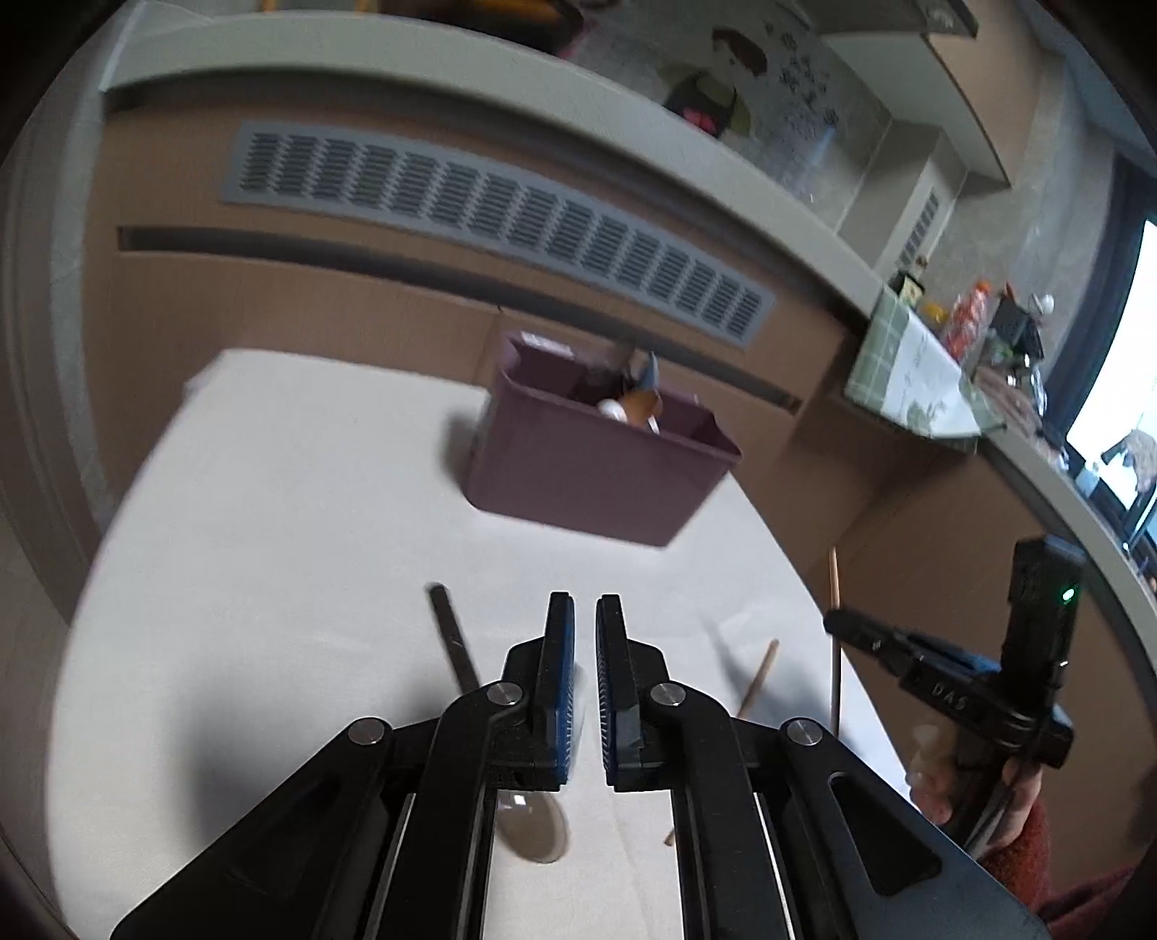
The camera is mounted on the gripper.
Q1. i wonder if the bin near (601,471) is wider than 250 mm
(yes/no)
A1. no

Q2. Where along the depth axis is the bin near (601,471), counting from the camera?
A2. approximately 0.306 m

